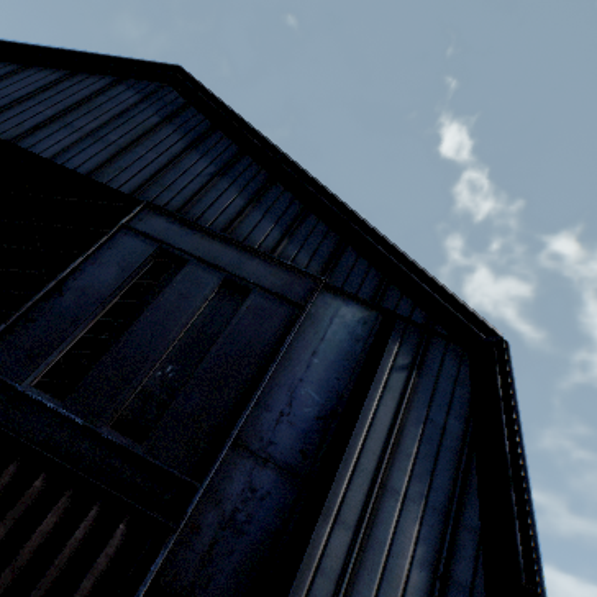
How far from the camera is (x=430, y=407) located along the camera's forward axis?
10181 millimetres

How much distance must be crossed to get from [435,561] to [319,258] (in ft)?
22.2

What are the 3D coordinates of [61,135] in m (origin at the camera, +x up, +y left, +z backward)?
(4.38, 6.38, -13.70)

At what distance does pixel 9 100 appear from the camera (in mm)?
14305

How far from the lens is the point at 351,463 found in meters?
9.00

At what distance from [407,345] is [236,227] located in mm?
4847

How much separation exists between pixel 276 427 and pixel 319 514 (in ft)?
5.43

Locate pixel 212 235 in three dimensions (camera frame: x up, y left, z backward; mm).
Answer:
(1448, 2000, -11959)

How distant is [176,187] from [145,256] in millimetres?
2875

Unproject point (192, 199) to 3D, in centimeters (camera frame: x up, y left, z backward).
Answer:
(248, 267, -1300)

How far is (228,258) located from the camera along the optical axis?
11.6 metres

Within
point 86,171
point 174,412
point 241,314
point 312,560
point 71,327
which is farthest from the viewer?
point 86,171

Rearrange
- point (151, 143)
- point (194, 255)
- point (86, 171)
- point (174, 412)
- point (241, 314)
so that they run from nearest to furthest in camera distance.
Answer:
point (174, 412) → point (241, 314) → point (194, 255) → point (86, 171) → point (151, 143)

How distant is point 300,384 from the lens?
985cm

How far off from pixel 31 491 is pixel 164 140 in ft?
33.6

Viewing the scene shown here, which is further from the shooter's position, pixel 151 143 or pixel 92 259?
pixel 151 143

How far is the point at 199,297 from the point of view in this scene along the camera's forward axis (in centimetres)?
1058

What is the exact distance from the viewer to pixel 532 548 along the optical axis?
8.28 metres

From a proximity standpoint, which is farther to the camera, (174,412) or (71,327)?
(71,327)

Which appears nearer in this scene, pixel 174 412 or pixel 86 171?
pixel 174 412

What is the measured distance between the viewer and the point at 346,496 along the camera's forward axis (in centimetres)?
857

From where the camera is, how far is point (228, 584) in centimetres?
724

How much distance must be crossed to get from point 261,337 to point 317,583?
173 inches
